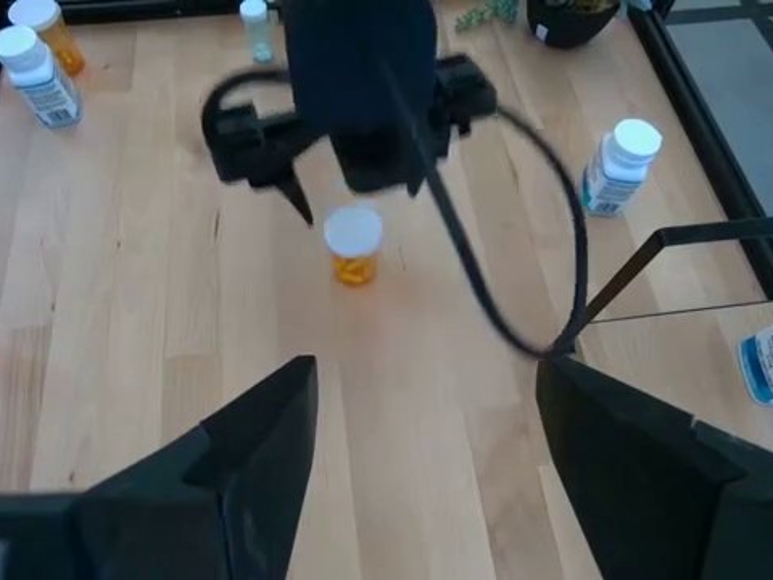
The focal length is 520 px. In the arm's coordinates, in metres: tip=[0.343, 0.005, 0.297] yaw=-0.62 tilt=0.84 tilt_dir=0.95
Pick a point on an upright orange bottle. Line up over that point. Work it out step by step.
Upright orange bottle: at (355, 250)
Where the gripper would land: (395, 506)
Error right in the image ≈ -0.030 m
Error up in the image ≈ 0.175 m
Image right, in the arm's axes = (cos(yaw), sin(yaw)) = (cos(-0.62), sin(-0.62)) = (0.814, -0.581)
Image up, in the arm's axes = (-sin(yaw), cos(yaw)) = (0.581, 0.814)
Move = error right × image right + error up × image up = -0.030 × (0.814, -0.581) + 0.175 × (0.581, 0.814) = (0.077, 0.160) m
Goal = tip + move = (0.343, 0.005) + (0.077, 0.160) = (0.420, 0.165) m
Length of the move = √(0.077² + 0.160²) = 0.178 m
Lined up before moving (within 0.02 m)? 0.178 ≥ 0.02, so no
